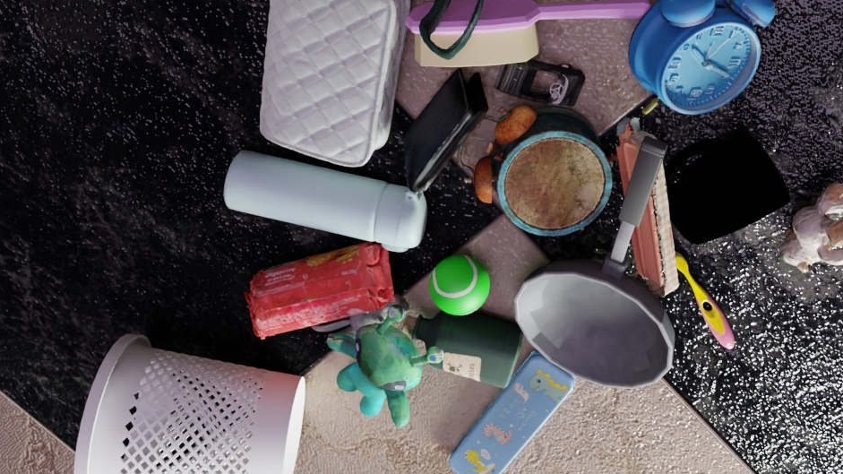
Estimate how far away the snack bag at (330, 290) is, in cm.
90.3
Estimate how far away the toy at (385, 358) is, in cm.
91.6
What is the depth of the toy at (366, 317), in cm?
94.2
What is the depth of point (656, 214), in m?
0.804
